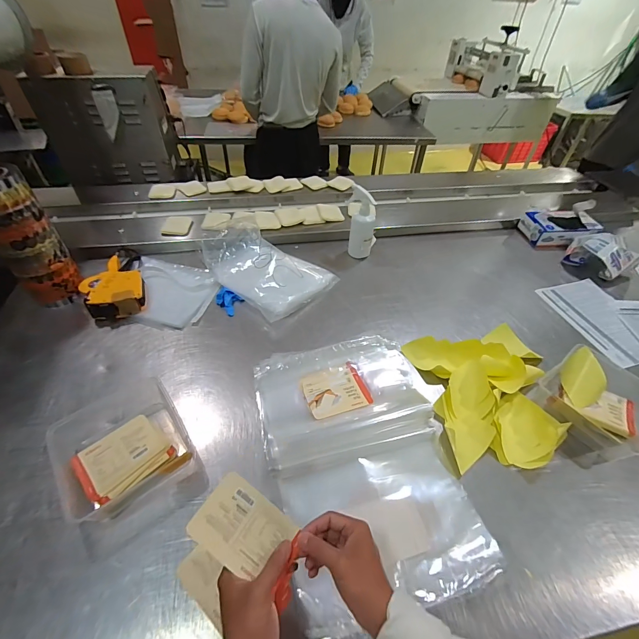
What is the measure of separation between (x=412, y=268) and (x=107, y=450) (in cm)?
91.5

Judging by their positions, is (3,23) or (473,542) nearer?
(473,542)

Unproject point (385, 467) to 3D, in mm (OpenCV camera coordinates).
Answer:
(123, 276, 616)

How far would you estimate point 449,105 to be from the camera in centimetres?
215.1

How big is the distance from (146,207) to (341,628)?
131.2cm

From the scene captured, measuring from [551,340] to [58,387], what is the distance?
1168 millimetres

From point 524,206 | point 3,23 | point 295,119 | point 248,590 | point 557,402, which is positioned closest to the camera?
point 248,590

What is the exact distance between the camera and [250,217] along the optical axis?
3.569 feet

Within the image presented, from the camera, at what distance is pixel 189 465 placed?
0.600 m

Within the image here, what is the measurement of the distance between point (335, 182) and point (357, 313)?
66.1 cm

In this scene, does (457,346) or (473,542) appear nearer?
(473,542)

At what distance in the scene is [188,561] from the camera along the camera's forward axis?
0.497m

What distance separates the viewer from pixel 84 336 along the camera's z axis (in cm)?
80.7

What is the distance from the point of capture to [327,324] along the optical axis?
867 mm

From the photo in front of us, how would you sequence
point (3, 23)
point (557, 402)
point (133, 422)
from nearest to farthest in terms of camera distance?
1. point (133, 422)
2. point (557, 402)
3. point (3, 23)

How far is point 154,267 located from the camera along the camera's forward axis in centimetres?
97.4

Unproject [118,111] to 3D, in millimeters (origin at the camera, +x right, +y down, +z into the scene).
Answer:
(-692, -714, 1141)

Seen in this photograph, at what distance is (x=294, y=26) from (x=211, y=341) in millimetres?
1281

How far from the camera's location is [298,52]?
1347 mm

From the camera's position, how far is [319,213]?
1.149m

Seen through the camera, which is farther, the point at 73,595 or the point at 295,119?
the point at 295,119

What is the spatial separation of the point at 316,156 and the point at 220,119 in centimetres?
67.8

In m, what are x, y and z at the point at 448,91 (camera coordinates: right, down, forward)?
(0.878, -1.559, 2.265)
